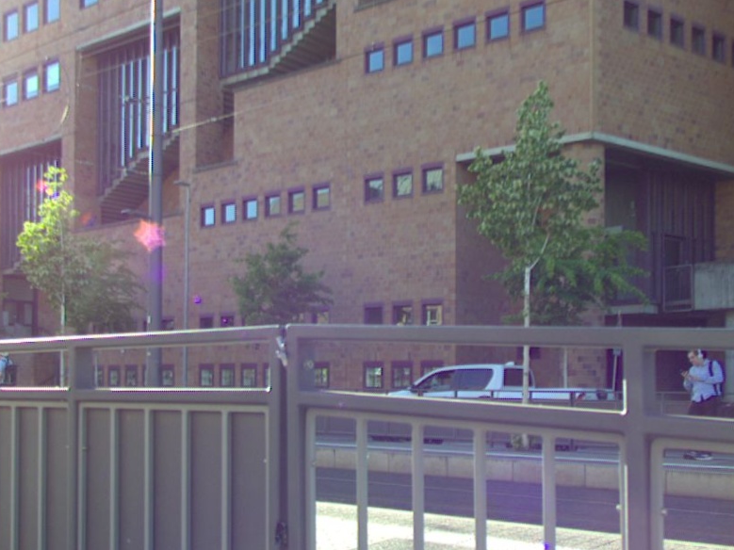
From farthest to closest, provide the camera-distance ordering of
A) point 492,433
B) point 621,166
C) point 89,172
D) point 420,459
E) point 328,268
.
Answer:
point 89,172, point 328,268, point 621,166, point 492,433, point 420,459

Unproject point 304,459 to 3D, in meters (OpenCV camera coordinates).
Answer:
(-0.99, 2.80, 14.49)

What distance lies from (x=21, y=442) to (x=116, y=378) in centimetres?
1842

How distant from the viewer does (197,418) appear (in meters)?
20.0

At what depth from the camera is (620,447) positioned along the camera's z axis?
1463cm

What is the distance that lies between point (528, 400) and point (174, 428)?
7758mm

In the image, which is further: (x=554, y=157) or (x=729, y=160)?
(x=729, y=160)

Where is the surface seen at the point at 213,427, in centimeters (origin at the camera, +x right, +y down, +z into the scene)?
(-329, 317, 1972)

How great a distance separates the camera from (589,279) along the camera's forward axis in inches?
1000

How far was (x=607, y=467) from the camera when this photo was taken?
11682 millimetres

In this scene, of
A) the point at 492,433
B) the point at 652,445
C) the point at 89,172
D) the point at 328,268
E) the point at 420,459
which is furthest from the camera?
the point at 89,172

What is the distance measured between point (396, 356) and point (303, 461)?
1754cm

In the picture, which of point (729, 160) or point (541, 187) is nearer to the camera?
point (541, 187)

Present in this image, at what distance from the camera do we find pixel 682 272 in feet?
110

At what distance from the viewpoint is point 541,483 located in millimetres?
12104

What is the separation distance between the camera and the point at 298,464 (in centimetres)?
1456

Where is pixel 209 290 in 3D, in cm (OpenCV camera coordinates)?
(-639, 63, 3768)

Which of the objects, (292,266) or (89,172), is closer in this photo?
(292,266)

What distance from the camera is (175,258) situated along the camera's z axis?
1535 inches

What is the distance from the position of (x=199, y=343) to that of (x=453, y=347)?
12.0 metres

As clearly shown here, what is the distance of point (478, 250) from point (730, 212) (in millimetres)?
9335

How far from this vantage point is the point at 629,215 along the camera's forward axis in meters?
34.2

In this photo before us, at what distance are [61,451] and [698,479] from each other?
40.1 ft
